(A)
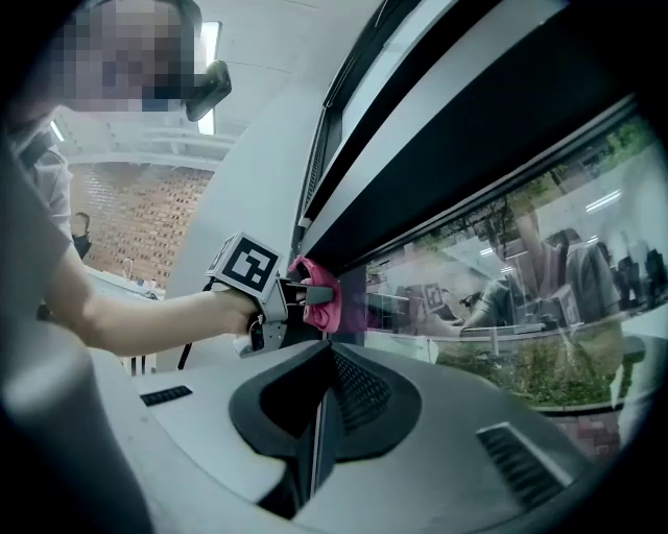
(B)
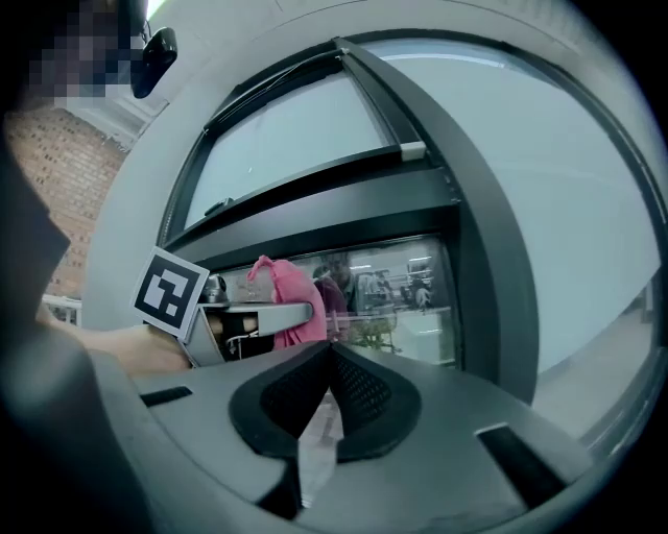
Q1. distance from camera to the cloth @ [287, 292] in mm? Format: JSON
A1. {"estimate_mm": 198}

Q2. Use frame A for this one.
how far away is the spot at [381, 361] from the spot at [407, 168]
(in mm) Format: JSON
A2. {"estimate_mm": 122}

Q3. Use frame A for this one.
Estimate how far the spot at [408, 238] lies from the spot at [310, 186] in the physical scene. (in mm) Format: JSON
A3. {"estimate_mm": 292}

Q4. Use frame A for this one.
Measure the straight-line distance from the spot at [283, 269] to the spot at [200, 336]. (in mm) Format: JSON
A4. {"estimate_mm": 213}

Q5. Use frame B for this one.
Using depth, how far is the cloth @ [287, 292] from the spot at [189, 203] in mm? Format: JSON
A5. {"estimate_mm": 751}

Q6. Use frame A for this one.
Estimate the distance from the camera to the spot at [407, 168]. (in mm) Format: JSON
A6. {"estimate_mm": 92}

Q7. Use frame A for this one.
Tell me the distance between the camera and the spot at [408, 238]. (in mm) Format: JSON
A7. {"estimate_mm": 174}

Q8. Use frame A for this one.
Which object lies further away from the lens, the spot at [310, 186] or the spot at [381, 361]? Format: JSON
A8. {"estimate": "spot at [310, 186]"}

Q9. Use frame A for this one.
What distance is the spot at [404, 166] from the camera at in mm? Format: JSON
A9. {"estimate_mm": 92}

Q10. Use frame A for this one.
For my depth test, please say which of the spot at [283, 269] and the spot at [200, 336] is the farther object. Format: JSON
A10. {"estimate": "spot at [283, 269]"}

